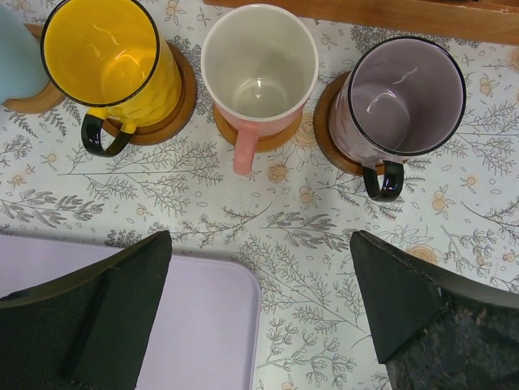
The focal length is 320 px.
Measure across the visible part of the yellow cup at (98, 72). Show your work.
Real size ~ 8.5 cm
Opposite edges: (62, 91), (164, 39)
Size in pixels = sqrt((164 - 62)**2 + (91 - 39)**2) = 114 px
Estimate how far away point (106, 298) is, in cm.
8.9
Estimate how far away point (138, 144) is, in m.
0.32
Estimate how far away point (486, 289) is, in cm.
8.0
